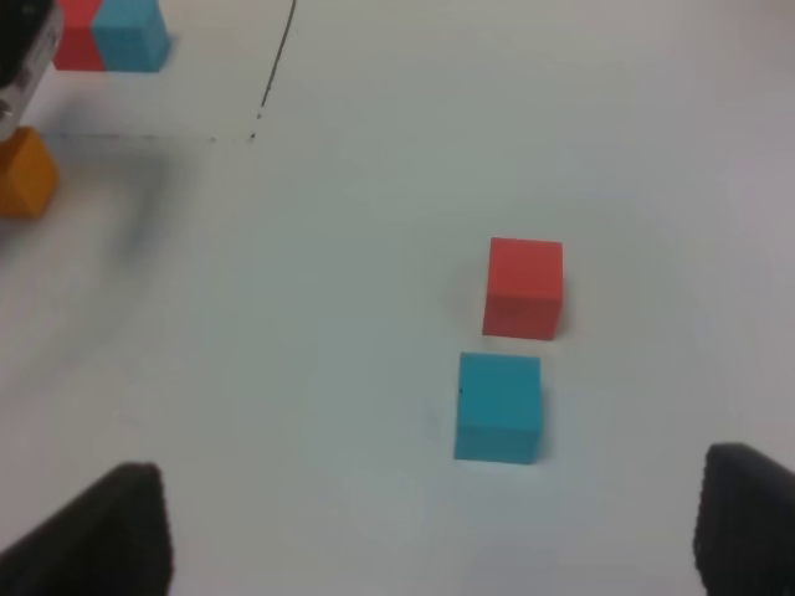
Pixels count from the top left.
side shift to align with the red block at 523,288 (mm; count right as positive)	62
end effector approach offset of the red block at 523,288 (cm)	25.9
